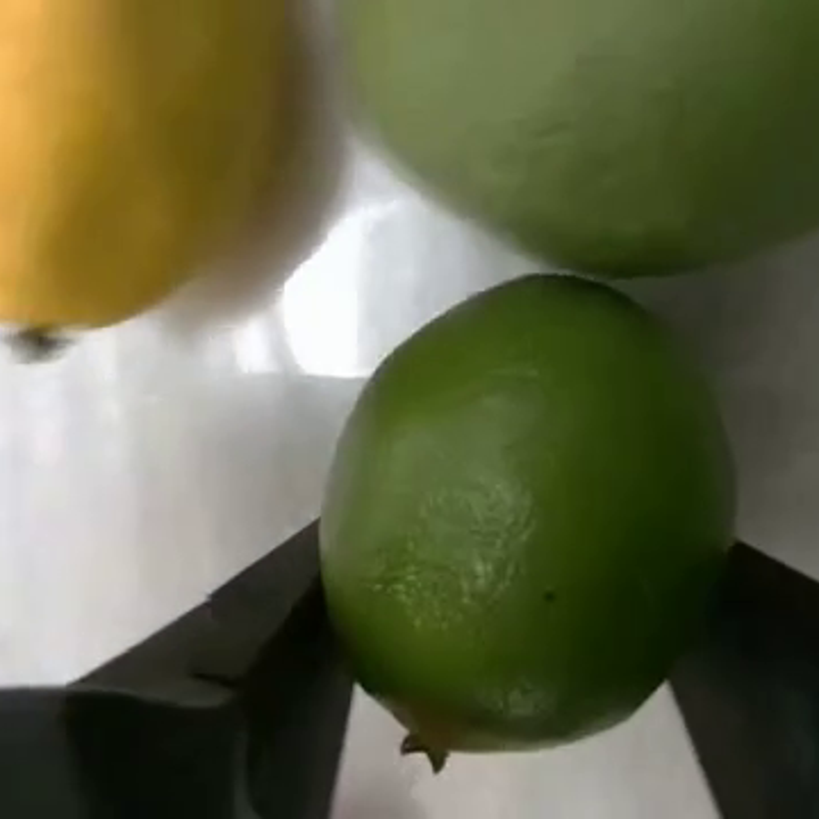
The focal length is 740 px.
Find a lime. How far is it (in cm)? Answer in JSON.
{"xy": [526, 513], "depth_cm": 6.9}
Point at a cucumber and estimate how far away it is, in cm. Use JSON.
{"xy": [613, 114], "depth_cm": 7.4}
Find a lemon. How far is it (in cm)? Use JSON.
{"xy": [46, 142], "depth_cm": 7.3}
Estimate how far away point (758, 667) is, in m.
0.073
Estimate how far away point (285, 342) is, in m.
0.123
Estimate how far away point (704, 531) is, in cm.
7.5
